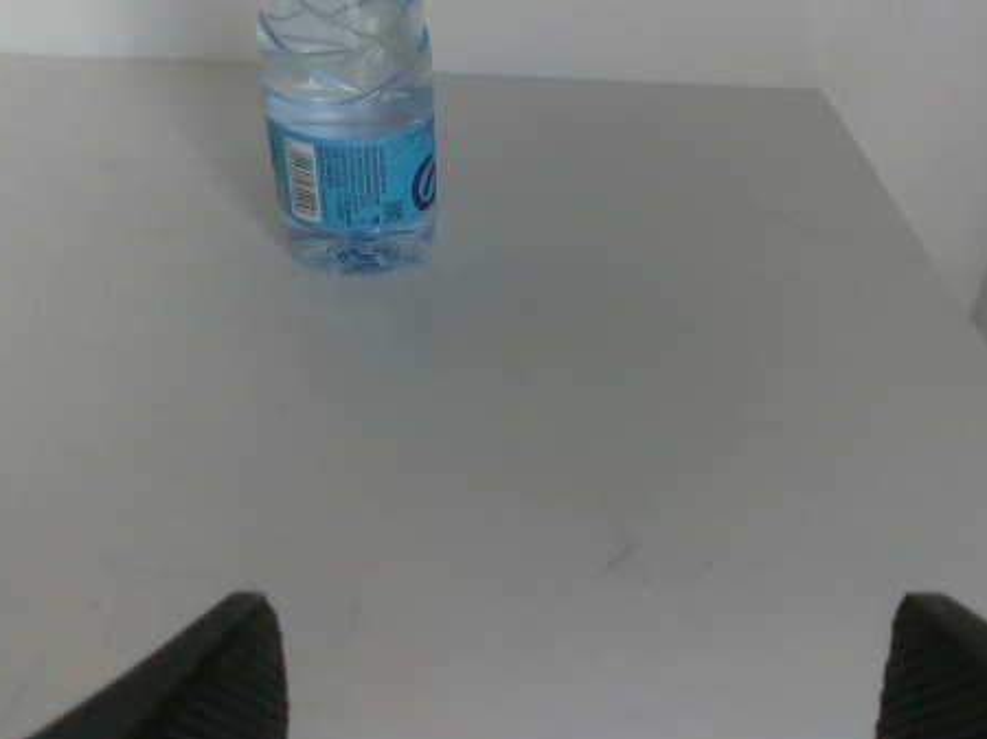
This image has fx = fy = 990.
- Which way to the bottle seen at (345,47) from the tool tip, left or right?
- Left
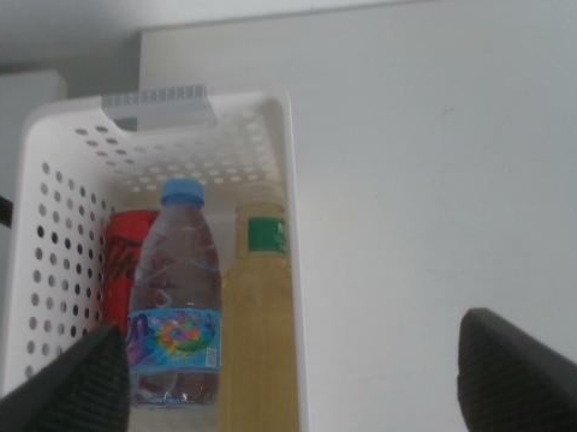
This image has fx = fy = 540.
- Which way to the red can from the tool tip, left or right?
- Left
